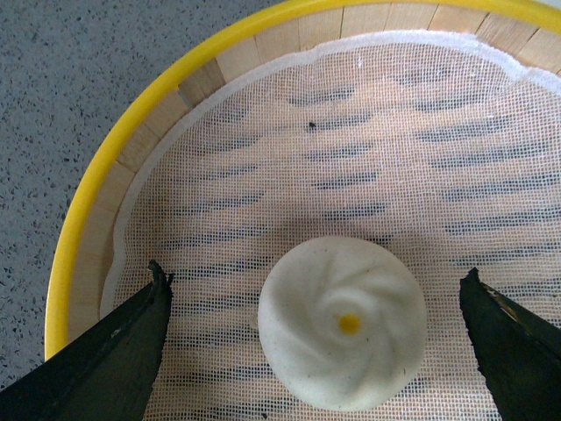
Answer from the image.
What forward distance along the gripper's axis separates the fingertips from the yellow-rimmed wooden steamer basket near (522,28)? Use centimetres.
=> 6.2
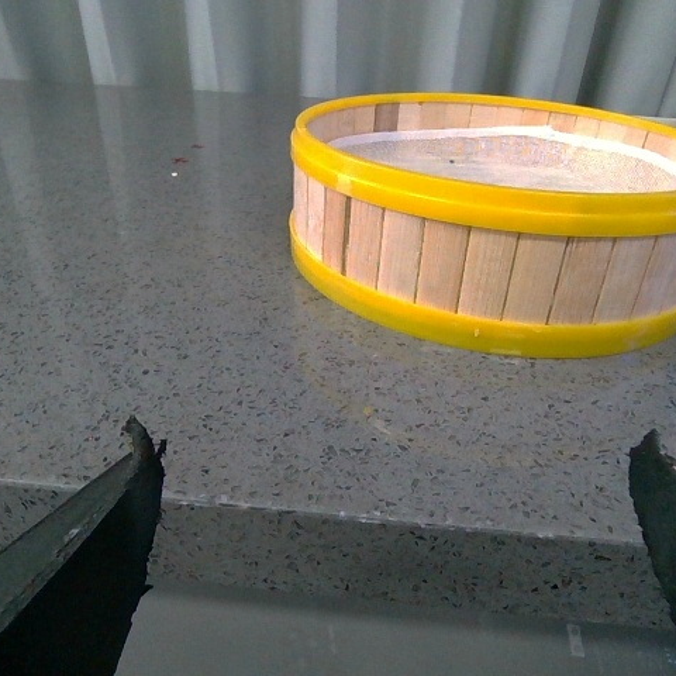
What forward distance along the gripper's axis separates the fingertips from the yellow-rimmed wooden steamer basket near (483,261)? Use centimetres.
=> 12.3
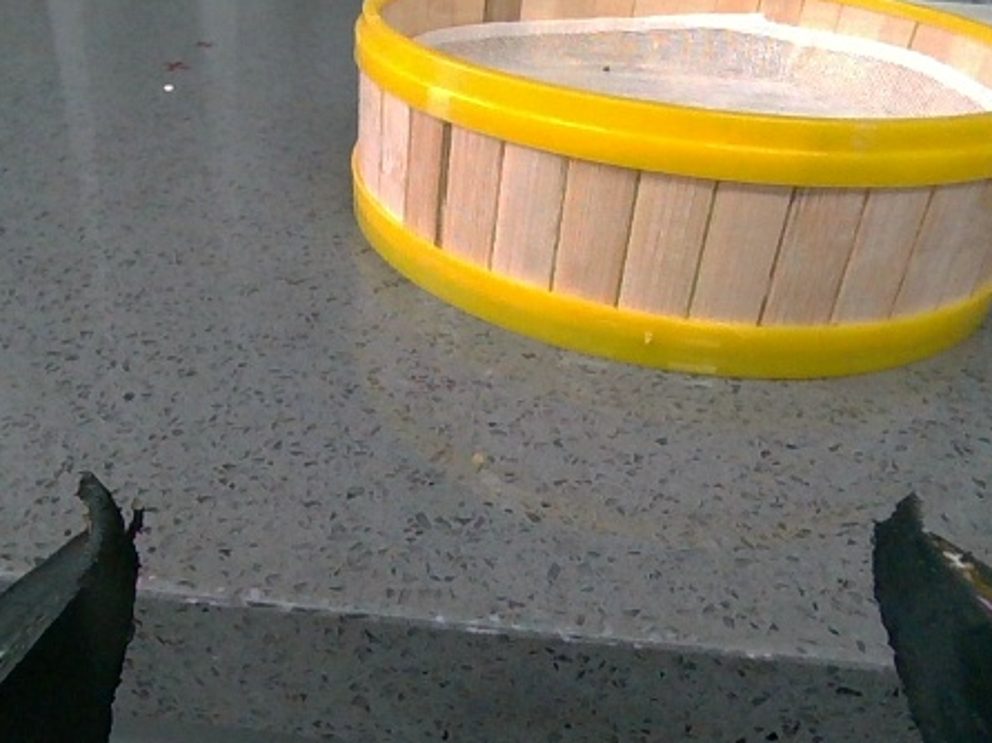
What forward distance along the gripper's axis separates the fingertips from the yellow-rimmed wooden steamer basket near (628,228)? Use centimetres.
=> 12.6
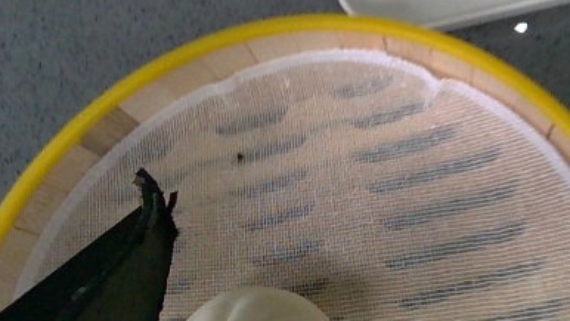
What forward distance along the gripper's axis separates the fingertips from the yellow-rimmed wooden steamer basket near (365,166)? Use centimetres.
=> 10.2
